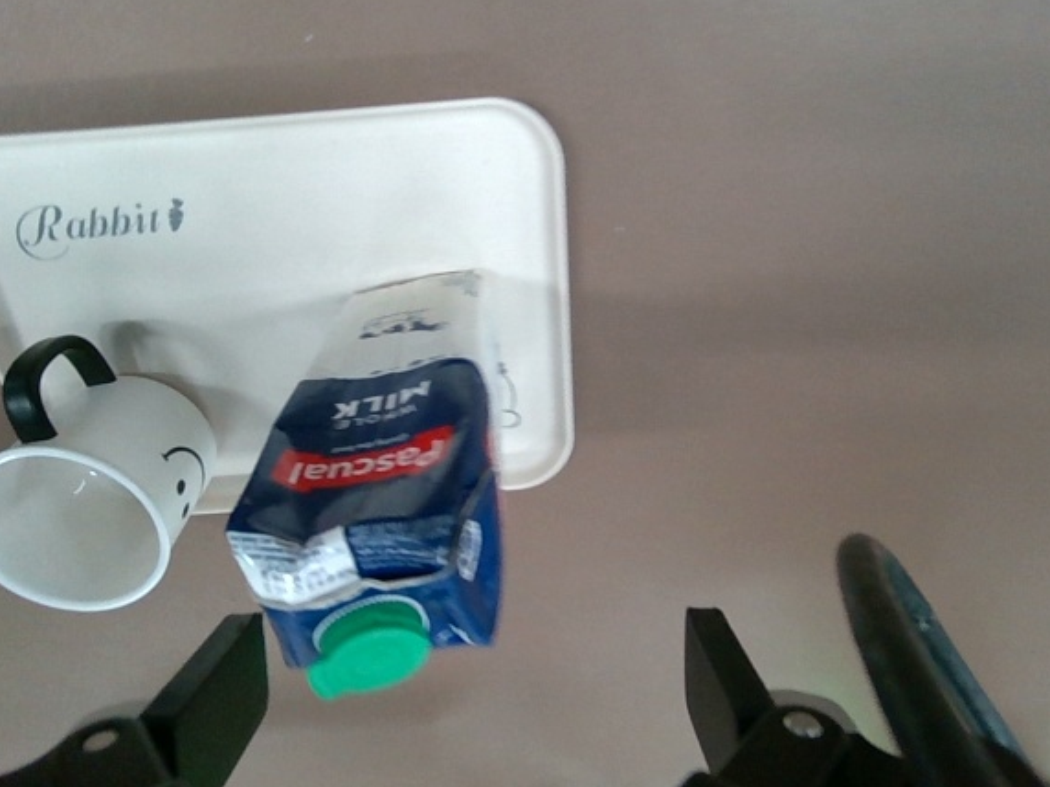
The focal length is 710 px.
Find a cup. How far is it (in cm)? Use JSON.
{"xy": [70, 516], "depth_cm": 36.7}
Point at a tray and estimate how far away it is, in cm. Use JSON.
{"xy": [201, 248], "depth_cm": 36.0}
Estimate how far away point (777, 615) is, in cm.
49.6
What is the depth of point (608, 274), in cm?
38.1
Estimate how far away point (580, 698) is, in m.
0.524
